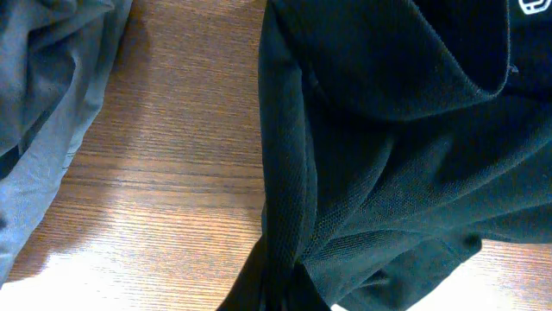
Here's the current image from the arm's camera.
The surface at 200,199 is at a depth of 0.186 meters.
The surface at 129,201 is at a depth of 0.181 meters.
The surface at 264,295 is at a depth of 0.066 meters.
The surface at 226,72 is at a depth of 0.181 meters.
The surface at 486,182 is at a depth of 0.160 meters.
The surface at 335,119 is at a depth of 0.164 meters.
